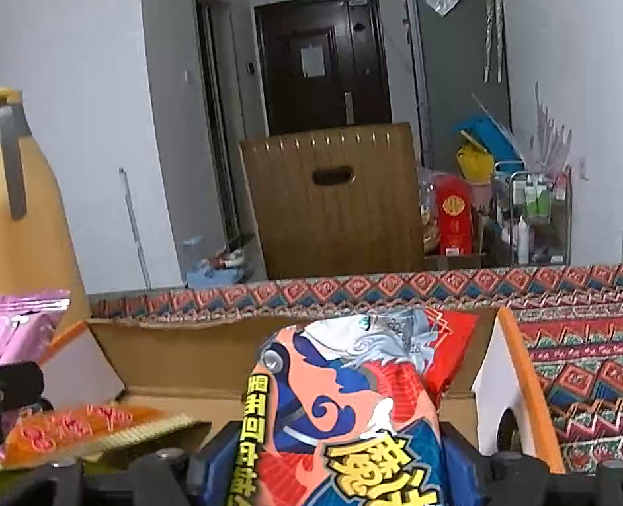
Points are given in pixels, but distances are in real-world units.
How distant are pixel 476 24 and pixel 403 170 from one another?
6.714ft

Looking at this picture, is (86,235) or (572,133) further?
(86,235)

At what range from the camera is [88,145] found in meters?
2.696

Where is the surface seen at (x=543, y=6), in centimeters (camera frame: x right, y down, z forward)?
(97.0, -110.7, 177.6)

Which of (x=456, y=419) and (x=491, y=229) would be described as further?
(x=491, y=229)

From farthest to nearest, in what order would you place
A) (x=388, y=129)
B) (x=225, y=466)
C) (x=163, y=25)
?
(x=163, y=25) → (x=388, y=129) → (x=225, y=466)

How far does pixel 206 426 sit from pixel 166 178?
263.0 centimetres

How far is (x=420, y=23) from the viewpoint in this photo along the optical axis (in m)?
2.653

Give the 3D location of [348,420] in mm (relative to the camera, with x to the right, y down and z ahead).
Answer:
(10, 44, 126)

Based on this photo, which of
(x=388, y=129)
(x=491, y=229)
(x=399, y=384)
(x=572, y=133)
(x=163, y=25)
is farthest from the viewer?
(x=163, y=25)

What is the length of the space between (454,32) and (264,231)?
2.202m

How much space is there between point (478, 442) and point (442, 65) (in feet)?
9.211

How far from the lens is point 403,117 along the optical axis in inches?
179.22

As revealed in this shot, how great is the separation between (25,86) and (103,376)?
304.5 cm

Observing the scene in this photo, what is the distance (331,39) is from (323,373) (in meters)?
4.785

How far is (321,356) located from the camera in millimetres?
146

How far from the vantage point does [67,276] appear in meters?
0.552

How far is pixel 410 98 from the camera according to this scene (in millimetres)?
4489

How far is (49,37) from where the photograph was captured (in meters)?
2.525

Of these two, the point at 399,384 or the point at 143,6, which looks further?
the point at 143,6

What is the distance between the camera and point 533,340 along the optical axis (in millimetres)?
387

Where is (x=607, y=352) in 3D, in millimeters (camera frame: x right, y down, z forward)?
(243, 76, 347)

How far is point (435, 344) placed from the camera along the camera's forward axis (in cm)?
15.7
